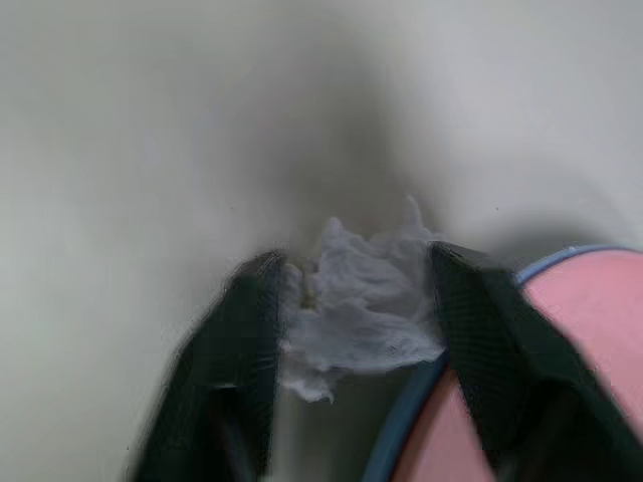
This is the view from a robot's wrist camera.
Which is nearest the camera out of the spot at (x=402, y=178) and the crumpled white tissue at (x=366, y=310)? The crumpled white tissue at (x=366, y=310).
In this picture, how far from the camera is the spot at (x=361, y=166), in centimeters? Approx. 12.0 centimeters.
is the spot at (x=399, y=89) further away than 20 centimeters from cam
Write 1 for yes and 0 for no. 0
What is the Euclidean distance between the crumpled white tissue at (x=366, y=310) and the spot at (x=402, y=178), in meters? Approx. 0.051 meters.
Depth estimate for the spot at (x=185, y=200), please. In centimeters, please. Approx. 10.0 centimeters.
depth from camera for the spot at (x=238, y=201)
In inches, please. Approx. 4.1 inches.
